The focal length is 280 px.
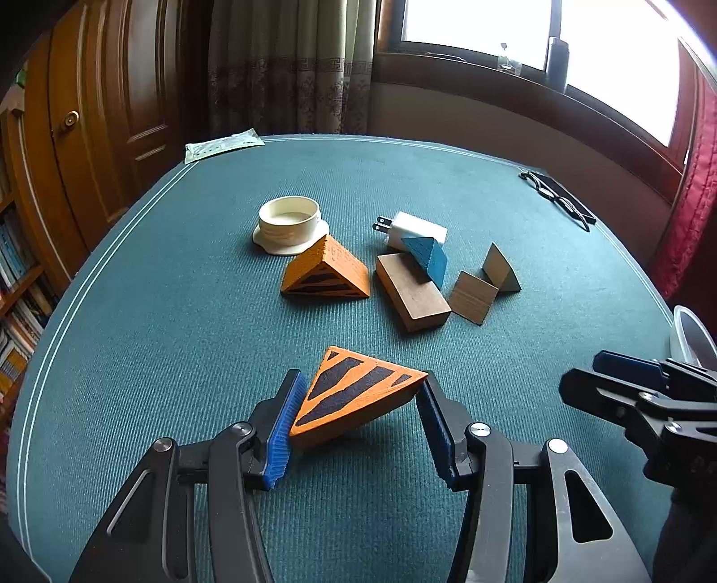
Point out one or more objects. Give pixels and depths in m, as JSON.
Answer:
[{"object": "white USB charger", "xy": [415, 231], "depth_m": 0.203}, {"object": "blue wedge", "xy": [428, 258], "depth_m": 0.175}, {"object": "brown rectangular block", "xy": [412, 296], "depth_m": 0.168}, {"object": "cream round dish", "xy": [290, 224], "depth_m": 0.195}, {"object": "green counter", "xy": [135, 359], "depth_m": 0.132}, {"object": "orange striped wedge", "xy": [359, 404], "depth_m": 0.095}]

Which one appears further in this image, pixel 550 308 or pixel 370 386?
pixel 550 308

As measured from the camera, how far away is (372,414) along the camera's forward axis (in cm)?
10.2

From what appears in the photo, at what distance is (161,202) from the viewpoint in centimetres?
26.7

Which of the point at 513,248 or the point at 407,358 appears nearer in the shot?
the point at 407,358

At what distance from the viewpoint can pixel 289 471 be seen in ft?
0.350

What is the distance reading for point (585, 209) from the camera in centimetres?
36.3

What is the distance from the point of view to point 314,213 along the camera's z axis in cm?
21.8

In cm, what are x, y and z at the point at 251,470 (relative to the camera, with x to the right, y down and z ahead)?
(-3.0, 4.6, 6.3)

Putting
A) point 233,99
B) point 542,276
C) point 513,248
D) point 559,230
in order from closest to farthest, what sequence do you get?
point 542,276 < point 513,248 < point 559,230 < point 233,99

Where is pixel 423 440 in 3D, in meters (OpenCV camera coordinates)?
(0.032, 0.067, 0.122)

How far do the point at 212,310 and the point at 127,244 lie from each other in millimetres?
165

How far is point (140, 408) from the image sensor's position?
112 mm

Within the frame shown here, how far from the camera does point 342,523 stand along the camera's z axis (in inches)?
3.63

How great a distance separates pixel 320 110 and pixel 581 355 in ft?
2.953

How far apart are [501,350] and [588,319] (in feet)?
0.390

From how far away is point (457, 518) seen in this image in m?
0.094

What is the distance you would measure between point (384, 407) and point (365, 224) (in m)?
0.180
